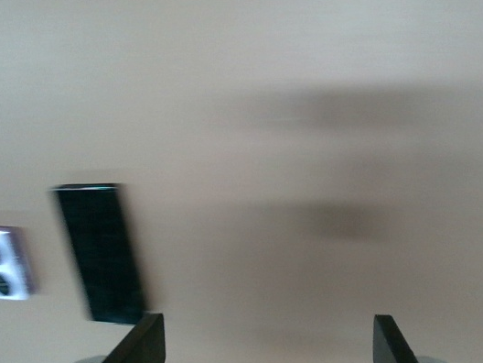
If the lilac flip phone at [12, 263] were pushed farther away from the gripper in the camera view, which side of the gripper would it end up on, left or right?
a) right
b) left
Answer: b)
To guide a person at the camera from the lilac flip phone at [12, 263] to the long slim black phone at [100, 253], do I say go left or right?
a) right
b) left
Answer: a)
